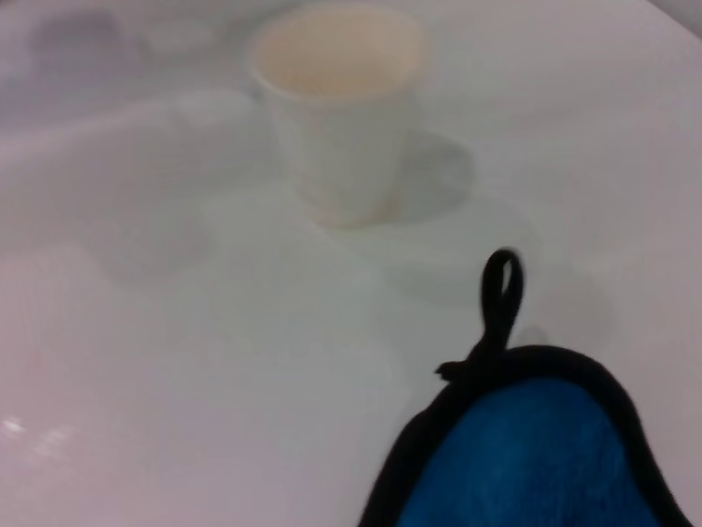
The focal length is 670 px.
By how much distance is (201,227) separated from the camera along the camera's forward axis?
0.30 metres

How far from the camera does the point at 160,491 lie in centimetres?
22.8

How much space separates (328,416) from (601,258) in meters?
0.13

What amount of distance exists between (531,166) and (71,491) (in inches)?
9.19

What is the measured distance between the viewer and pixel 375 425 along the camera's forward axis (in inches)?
9.40

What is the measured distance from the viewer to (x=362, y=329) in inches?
10.37

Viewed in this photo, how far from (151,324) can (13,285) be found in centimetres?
6.7

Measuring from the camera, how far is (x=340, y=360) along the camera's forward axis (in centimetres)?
25.5

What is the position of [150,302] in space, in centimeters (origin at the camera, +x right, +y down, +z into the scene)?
(-8.1, 1.6, 27.5)

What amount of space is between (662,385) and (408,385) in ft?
0.30

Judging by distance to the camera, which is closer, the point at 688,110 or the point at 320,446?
the point at 320,446

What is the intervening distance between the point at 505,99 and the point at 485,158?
4.6 cm

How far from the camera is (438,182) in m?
0.31

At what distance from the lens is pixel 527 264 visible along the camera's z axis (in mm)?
280

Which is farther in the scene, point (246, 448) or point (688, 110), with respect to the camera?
point (688, 110)

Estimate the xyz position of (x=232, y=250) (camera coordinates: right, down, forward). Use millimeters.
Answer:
(-51, -6, 291)

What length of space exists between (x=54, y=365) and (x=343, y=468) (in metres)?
0.12

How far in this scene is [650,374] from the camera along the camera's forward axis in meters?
0.25

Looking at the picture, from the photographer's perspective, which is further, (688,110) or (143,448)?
(688,110)

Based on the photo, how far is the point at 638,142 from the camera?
1.060 ft

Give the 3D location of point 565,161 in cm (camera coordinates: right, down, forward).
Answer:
(10.1, -4.8, 31.7)
